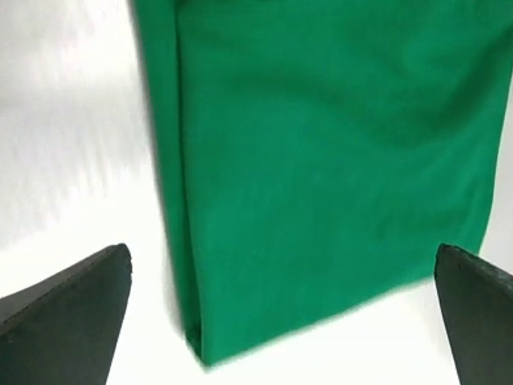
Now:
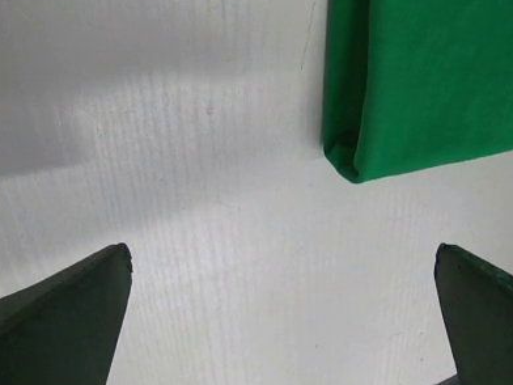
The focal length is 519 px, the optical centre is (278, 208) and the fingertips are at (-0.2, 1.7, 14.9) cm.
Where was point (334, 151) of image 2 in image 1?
[191, 342]
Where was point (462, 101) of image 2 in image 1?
[289, 291]
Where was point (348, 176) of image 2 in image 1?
[201, 363]
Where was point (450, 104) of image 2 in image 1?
[279, 296]
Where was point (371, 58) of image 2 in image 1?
[200, 284]
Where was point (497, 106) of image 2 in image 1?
[322, 287]
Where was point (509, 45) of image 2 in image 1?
[322, 245]
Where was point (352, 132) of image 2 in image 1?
[198, 329]
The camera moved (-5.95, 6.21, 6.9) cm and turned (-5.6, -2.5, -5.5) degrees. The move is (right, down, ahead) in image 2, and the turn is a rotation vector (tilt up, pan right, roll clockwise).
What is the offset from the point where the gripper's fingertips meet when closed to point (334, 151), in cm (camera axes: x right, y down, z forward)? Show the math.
In image 1: (191, 342)
Lens distortion: small
Corrected for the turn = (191, 342) rotated by (5.6, 2.5, 5.5) degrees = (206, 281)
Shift in y = 281 - 151 = 130 px
Pixels from centre = 281 - 208 = 73 px
Depth = (focal length × move down - pixels from centre × move ahead) / shift = (519 × 6.21 - 73 × 6.9) / 130 = (3222.99 - 503.7) / 130 = 2719.29 / 130 = 20.9 cm
Right of the camera = (x - centre x) × depth / focal length = (334 - 278) × 20.9 / 519 = 2.3 cm
Down from the camera = (y - centre y) × depth / focal length = (151 - 208) × 20.9 / 519 = -2.3 cm
From the fingertips = (right, down, depth) - fingertips = (2.3, -2.3, 20.9) - (-0.2, 1.7, 14.9) = (2.5, -4.0, 6.0) cm
Between the fingers? no
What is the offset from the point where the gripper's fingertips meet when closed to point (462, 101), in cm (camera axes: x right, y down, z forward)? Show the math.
In image 1: (289, 291)
Lens distortion: small
Corrected for the turn = (289, 291) rotated by (5.6, 2.5, 5.5) degrees = (306, 242)
Shift in x = 306 - 462 = -156 px
Pixels from centre = 306 - 278 = 28 px
Depth = (focal length × move right - pixels from centre × move ahead) / shift = (519 × (-5.95) - 28 × 6.9) / (-156) = (-3088.05 - 193.2) / (-156) = -3281.25 / (-156) = 21.0 cm
Right of the camera ≈ 7.6 cm
Down from the camera ≈ -4.4 cm
From the fingertips = (right, down, depth) - fingertips = (7.6, -4.4, 21.0) - (-0.2, 1.7, 14.9) = (7.8, -6.1, 6.1) cm
Between the fingers? no
